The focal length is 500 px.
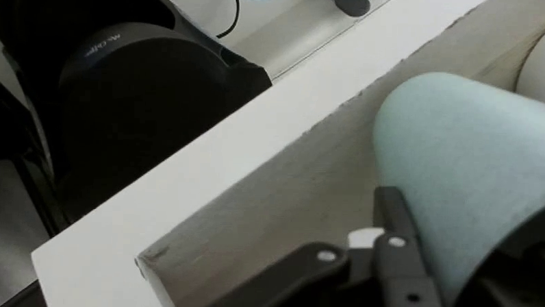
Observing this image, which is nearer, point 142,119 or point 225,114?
point 142,119

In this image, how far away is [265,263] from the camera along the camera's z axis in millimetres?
258

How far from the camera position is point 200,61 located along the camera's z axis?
420 millimetres

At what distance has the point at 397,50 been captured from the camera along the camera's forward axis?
0.235m

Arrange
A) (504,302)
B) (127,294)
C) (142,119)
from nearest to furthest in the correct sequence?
(504,302)
(127,294)
(142,119)

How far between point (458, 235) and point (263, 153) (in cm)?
11.5

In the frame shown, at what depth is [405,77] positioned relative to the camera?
0.780 feet

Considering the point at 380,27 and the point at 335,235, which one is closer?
the point at 380,27

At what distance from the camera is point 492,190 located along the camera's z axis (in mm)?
116

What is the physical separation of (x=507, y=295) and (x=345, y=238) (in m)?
0.196

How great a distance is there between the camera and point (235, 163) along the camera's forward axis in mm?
222

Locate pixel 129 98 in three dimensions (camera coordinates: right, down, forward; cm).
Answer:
(-11.1, -4.3, 40.4)

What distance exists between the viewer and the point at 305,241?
0.267 m

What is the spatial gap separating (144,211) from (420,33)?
0.151 meters

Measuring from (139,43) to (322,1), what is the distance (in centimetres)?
48.0

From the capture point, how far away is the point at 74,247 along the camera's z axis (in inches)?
8.64

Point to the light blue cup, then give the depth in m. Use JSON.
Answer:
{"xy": [480, 155], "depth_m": 0.131}

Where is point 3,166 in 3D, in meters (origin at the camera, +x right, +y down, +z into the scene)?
(-0.294, 0.015, 0.580)
